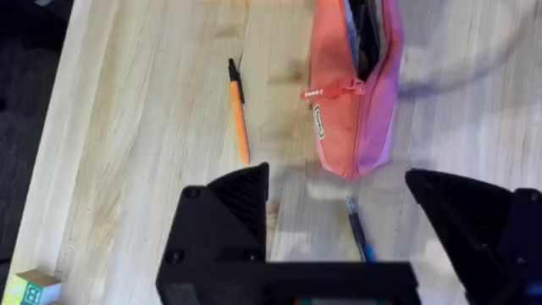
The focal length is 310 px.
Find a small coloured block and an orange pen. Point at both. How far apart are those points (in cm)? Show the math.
Small coloured block: at (30, 291), depth ≈ 42.9 cm
Orange pen: at (239, 110), depth ≈ 40.8 cm
Offset across the image ≈ 38.3 cm
Depth offset = 42.9 − 40.8 = 2.1 cm
Straight-line distance = √(offset across the image² + depth offset²) = √(38.3² + 2.1²) = 38.4 cm
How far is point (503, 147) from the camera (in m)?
0.332
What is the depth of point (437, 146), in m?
0.348
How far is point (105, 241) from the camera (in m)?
0.444
